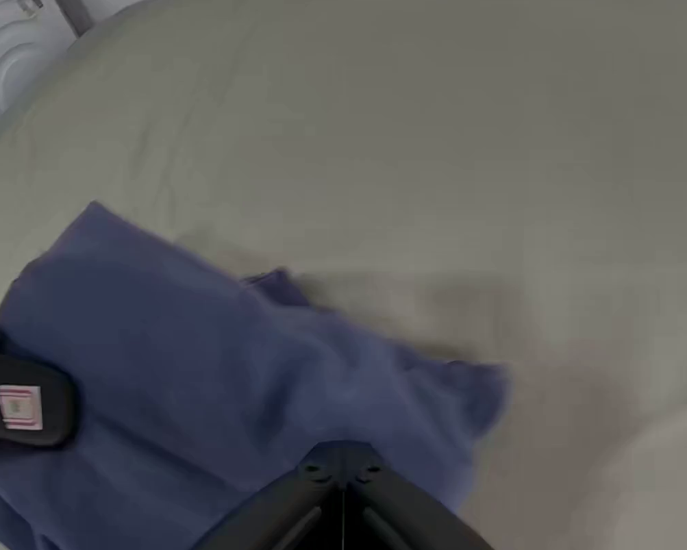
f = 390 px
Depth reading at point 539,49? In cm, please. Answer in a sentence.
The camera's distance to point 539,49 comes out to 30.3 centimetres.
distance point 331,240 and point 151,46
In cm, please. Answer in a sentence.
distance from point 331,240 to point 151,46 is roughly 59.4 centimetres
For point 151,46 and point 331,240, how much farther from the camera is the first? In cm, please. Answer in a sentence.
The range offset of point 151,46 beyond point 331,240 is 32.4 centimetres.
